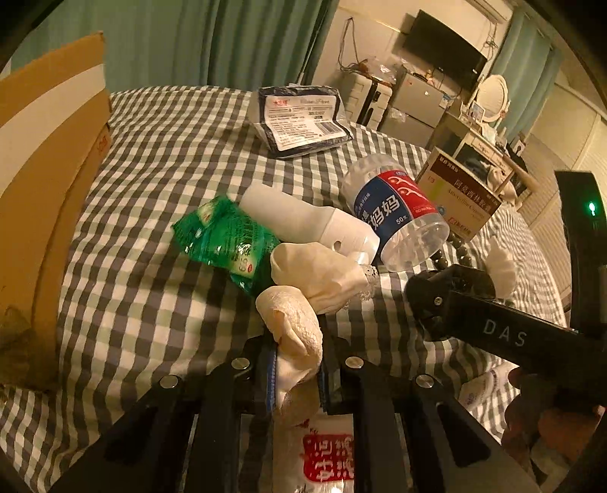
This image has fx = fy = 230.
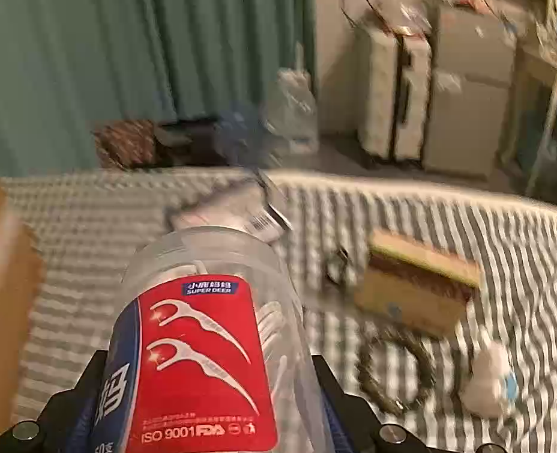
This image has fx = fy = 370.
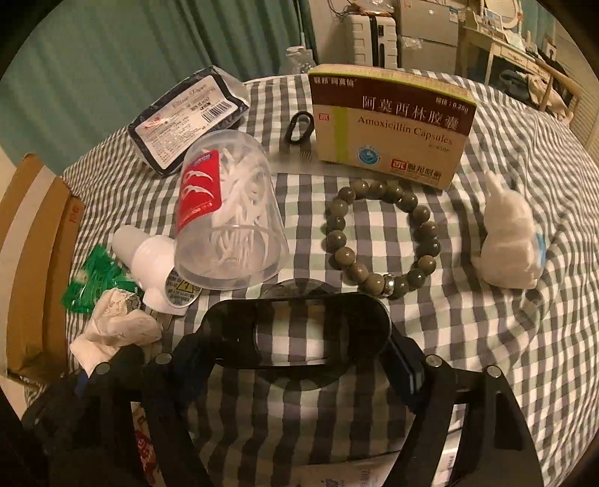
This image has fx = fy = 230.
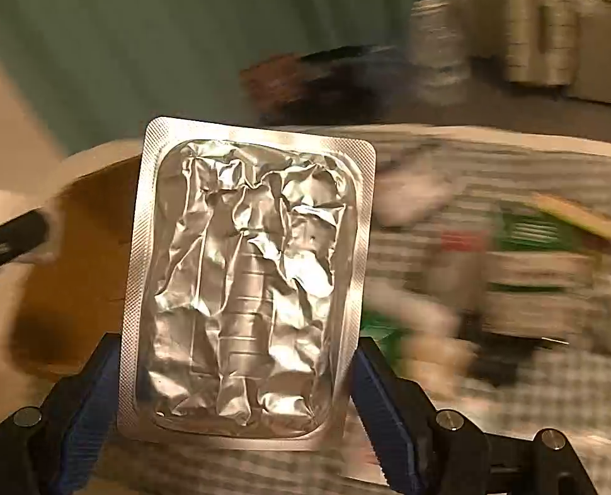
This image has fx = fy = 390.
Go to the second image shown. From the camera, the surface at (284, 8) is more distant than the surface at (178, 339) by 62.5 inches.
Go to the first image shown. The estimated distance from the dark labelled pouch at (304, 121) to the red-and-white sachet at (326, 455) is 11.4 inches.
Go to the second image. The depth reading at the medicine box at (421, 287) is 11.5 inches.
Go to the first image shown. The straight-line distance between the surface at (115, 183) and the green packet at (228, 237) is 6.1 inches.
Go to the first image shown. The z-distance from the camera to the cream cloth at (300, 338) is 3.4 inches.
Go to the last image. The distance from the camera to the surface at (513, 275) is 10.6 inches.
